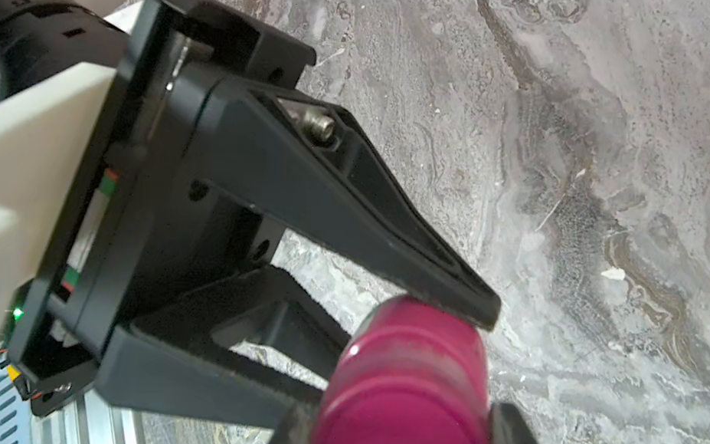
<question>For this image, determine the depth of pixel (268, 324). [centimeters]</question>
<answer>~16.3 cm</answer>
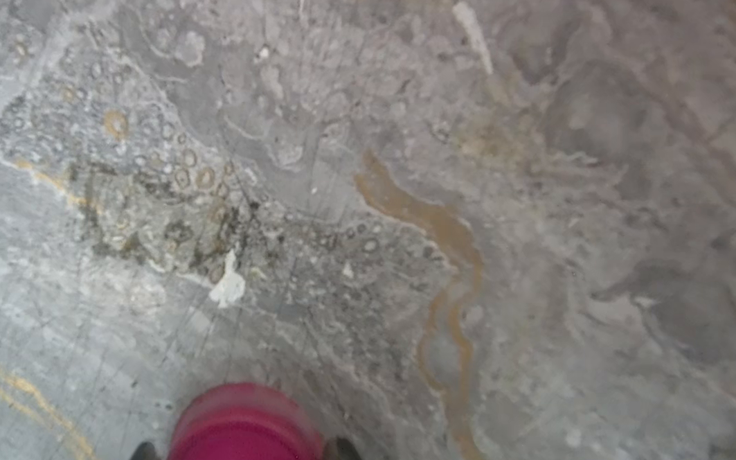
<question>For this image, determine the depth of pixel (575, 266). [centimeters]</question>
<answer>~10.2 cm</answer>
